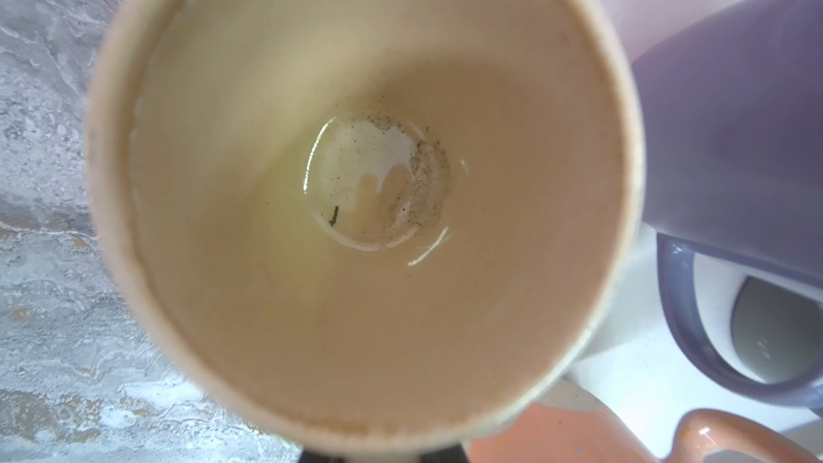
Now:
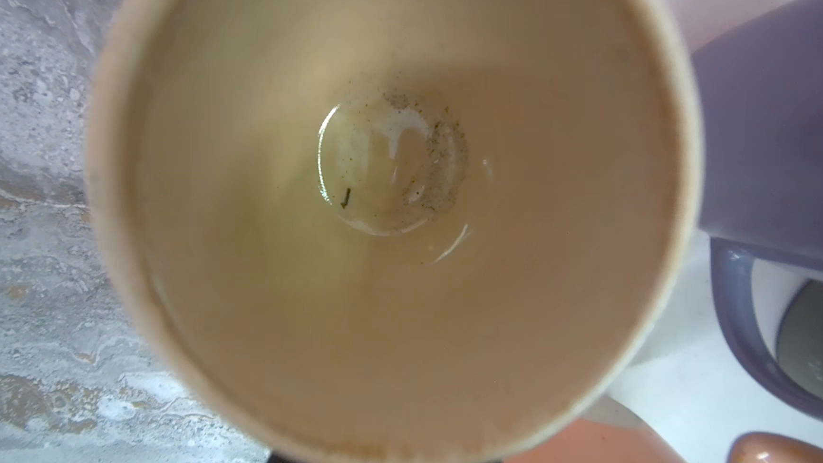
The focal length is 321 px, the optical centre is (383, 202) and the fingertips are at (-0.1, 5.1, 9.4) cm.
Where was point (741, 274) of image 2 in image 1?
[684, 267]
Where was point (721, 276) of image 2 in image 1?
[666, 268]
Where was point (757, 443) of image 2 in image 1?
[700, 419]
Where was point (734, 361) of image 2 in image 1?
[676, 346]
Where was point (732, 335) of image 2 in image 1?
[675, 322]
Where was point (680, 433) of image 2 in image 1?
[639, 412]
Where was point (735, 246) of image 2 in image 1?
[678, 241]
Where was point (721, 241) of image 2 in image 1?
[666, 237]
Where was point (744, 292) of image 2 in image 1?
[687, 283]
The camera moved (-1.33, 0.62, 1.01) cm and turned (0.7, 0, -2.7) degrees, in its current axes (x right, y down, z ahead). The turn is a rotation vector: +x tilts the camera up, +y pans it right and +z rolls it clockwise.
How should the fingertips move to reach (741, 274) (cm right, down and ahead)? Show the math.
Same point in image 1: (684, 267)
Lens distortion: small
Corrected for the turn = (684, 267) rotated by (-0.7, 0, 2.7) degrees = (681, 285)
Disparity in x = 681 - 741 = -60 px
Pixels from centre = 681 - 383 = 298 px
Depth = (focal length * move right - pixels from centre * move ahead) / disparity = (321 * (-1.33) - 298 * 1.01) / (-60) = (-426.93 - 300.98) / (-60) = -727.91 / (-60) = 12.1 cm
Right of the camera ≈ 13.6 cm
Down from the camera ≈ 2.6 cm
From the fingertips = (right, down, depth) - fingertips = (13.6, 2.6, 12.1) - (-0.1, 5.1, 9.4) = (13.7, -2.5, 2.7) cm
Would the fingertips close on that exact spot? no
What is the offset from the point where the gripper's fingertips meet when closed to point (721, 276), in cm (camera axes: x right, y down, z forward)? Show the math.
Same point in image 1: (666, 268)
Lens distortion: small
Corrected for the turn = (666, 268) rotated by (-0.7, 0, 2.7) degrees = (663, 285)
Disparity in x = 663 - 721 = -58 px
Pixels from centre = 663 - 383 = 280 px
Depth = (focal length * move right - pixels from centre * move ahead) / disparity = (321 * (-1.33) - 280 * 1.01) / (-58) = (-426.93 - 282.8) / (-58) = -709.73 / (-58) = 12.2 cm
Right of the camera ≈ 12.9 cm
Down from the camera ≈ 2.6 cm
From the fingertips = (right, down, depth) - fingertips = (12.9, 2.6, 12.2) - (-0.1, 5.1, 9.4) = (13.0, -2.5, 2.8) cm
Would the fingertips close on that exact spot? no
